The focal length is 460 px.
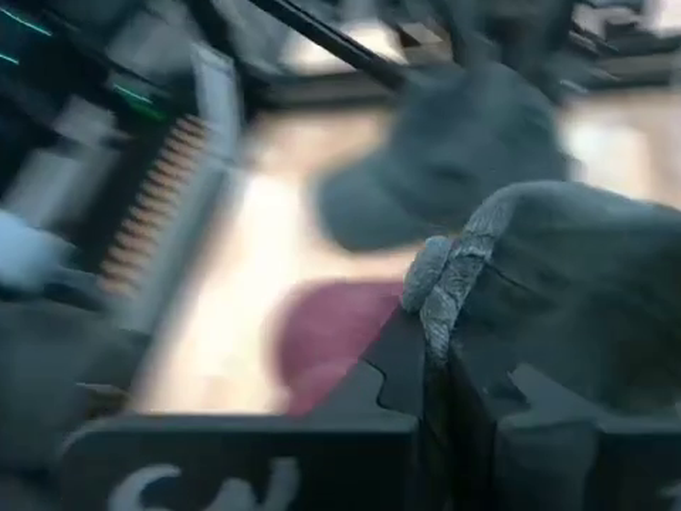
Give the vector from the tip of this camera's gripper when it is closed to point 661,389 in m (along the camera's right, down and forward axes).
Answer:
(0.069, 0.018, 0.012)

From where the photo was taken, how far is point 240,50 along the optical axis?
0.614 metres

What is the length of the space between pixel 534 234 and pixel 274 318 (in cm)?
40.5

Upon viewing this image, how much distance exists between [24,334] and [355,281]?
0.336 meters

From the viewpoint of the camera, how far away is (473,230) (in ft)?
0.344

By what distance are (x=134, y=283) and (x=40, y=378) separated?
0.146 meters

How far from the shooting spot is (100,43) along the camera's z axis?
70.9cm

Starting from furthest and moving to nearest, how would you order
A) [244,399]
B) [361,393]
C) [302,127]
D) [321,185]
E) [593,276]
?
[302,127], [321,185], [244,399], [593,276], [361,393]

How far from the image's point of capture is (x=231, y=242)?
580mm

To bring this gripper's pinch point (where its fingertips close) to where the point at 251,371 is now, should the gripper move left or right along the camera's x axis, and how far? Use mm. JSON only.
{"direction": "left", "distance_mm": 105}

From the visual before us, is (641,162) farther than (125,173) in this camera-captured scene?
No

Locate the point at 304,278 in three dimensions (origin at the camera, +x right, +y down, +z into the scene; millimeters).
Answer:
(-38, 25, 508)

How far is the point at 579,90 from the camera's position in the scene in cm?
51.6

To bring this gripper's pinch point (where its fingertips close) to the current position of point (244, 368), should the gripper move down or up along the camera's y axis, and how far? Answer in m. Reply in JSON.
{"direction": "down", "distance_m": 0.092}

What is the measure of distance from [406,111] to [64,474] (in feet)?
1.654

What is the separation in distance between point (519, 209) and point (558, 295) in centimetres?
2.5

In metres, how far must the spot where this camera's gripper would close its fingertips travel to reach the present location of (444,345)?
0.024

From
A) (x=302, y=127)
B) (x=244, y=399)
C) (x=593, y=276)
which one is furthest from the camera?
(x=302, y=127)

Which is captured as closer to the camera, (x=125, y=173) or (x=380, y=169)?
(x=380, y=169)

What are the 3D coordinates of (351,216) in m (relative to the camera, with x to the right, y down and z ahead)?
(0.012, -0.041, 0.494)

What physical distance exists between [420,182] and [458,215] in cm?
5.1

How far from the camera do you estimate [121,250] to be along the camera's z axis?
2.027ft

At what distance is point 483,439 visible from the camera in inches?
2.55

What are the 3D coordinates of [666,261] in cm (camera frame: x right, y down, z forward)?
(8.4, 0.2, 11.3)

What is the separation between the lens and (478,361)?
0.244 ft

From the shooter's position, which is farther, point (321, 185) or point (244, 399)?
point (321, 185)

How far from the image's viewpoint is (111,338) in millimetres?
505
